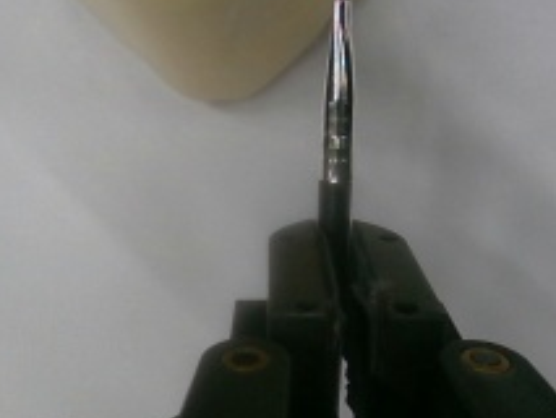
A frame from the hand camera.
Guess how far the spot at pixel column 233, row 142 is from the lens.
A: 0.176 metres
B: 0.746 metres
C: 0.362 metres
A: 0.176 metres
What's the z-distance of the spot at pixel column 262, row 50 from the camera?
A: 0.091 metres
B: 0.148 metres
B: 0.148 metres
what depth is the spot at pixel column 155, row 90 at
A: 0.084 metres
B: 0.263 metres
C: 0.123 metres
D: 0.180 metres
D: 0.180 metres
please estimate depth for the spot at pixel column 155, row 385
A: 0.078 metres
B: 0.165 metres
B: 0.165 metres
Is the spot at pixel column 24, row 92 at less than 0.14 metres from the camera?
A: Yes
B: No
B: No
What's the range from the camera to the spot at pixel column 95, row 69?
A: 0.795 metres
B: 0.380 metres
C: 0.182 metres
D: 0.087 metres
C: 0.182 metres
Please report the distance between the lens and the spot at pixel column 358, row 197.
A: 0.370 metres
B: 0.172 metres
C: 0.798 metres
B: 0.172 metres
